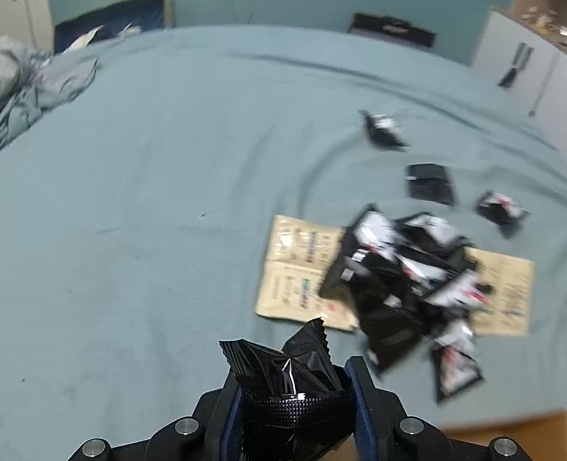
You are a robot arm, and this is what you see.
Could you tell me how far apart the point at column 224, row 308 and the point at column 54, row 166 really are?
Answer:
About 12.3 in.
How far is the point at column 177, row 87 from me, looking through this camera?
Answer:
Close to 18.1 in.
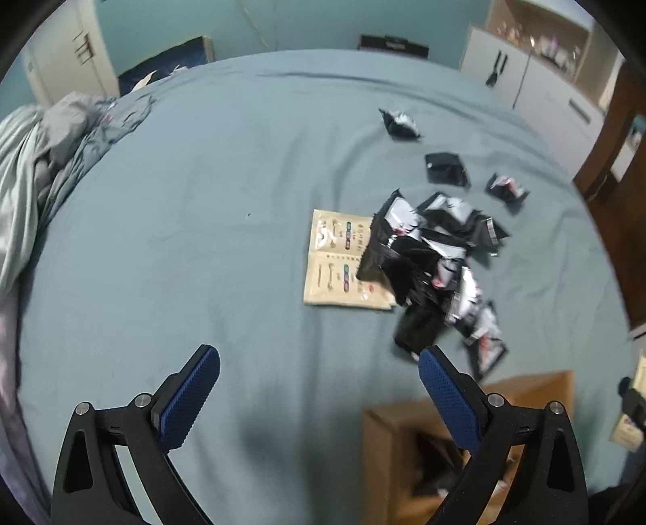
Could you tell me how far apart the point at column 139, row 347 and the point at column 221, row 478 really are?
Answer:
About 5.6 in.
How far is the point at column 221, row 478 from me, looking through this camera?
Answer:
Close to 5.7 in.
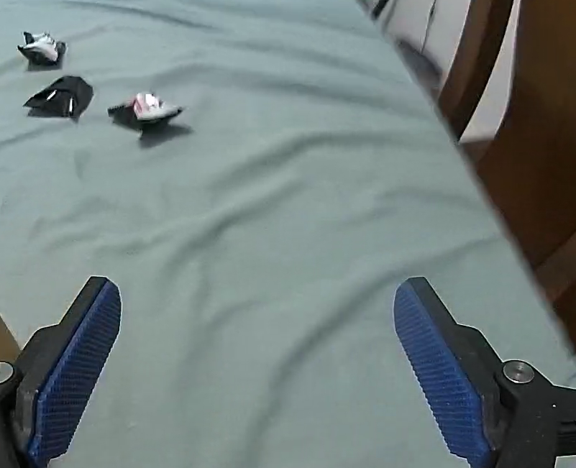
Could you tell me how far apart the point at column 25, row 164 and the point at column 144, row 376 really are?
Answer:
About 8.7 in.
How far is the point at column 185, row 406 from me, looking through this camera?
Answer:
Close to 10.1 in.
